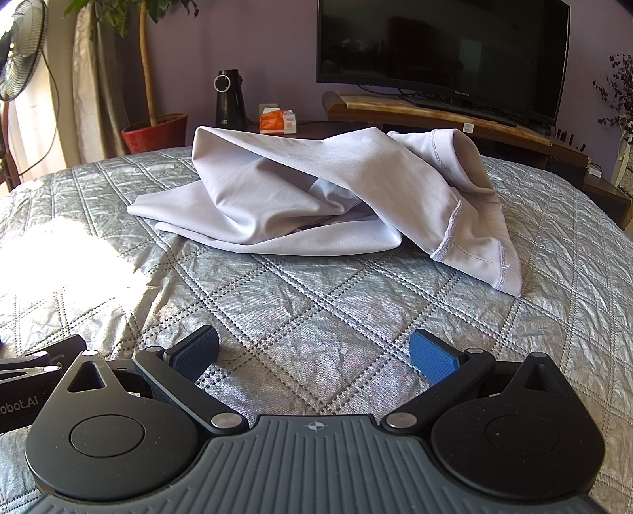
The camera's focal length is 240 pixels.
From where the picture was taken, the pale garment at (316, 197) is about 20 centimeters away.
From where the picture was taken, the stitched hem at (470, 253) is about 16 centimeters away.
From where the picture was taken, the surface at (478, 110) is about 79 centimeters away.
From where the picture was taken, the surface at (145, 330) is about 14 centimeters away.
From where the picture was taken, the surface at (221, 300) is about 16 centimeters away.
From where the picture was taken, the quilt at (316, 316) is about 15 centimeters away.
